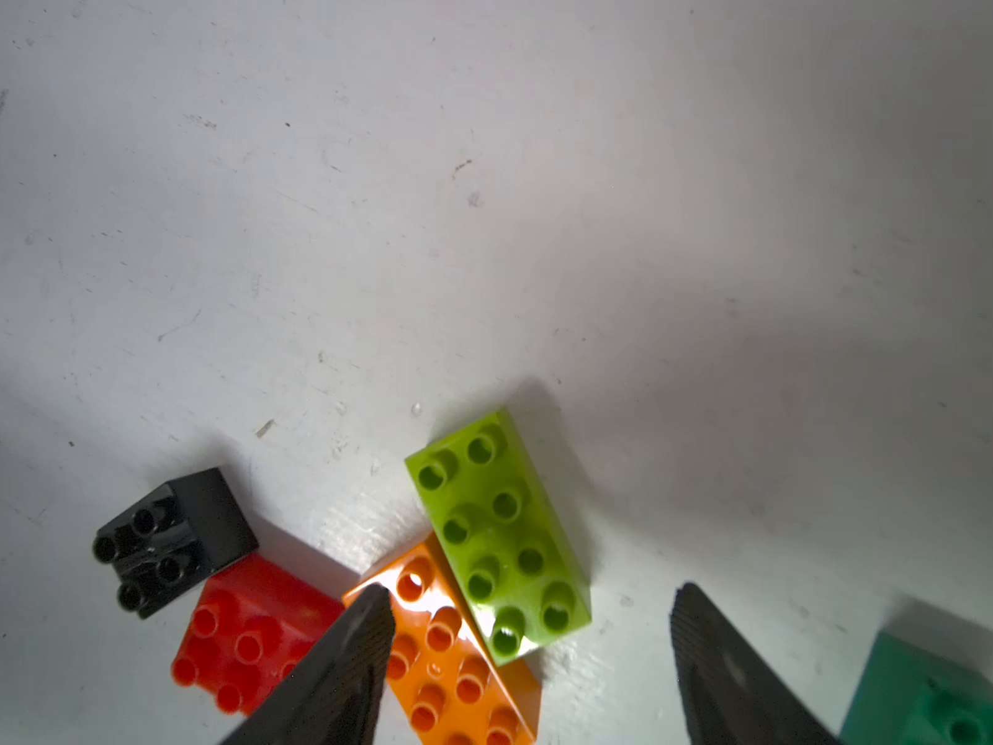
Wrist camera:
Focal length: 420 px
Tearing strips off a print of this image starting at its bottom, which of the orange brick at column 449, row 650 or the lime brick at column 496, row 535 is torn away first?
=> The orange brick.
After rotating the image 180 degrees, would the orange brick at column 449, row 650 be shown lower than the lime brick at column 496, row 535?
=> No.
